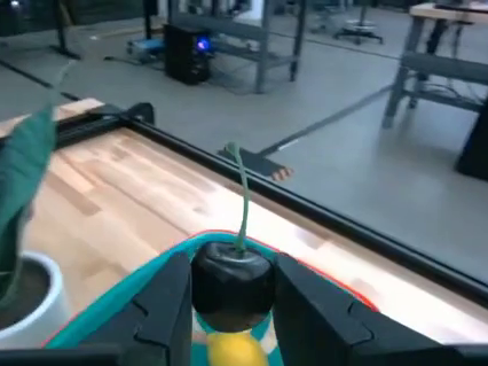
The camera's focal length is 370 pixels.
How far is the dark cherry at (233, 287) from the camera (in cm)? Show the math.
Real size ≈ 2.4 cm
Opposite edges: (233, 244), (233, 332)
Apparent size = 332 - 244 = 88 px
Depth = focal length × real size / apparent size = 370 × 2.4 / 88 = 10.1 cm
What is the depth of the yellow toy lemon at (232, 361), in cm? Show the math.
Real size ≈ 4.7 cm
Opposite edges: (208, 363), (267, 360)
Apparent size = √((267 - 208)² + (363 - 360)²) = 59 px
Depth = focal length × real size / apparent size = 370 × 4.7 / 59 = 29.5 cm
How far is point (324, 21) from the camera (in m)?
4.593
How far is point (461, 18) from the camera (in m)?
2.006
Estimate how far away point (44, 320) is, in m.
0.282
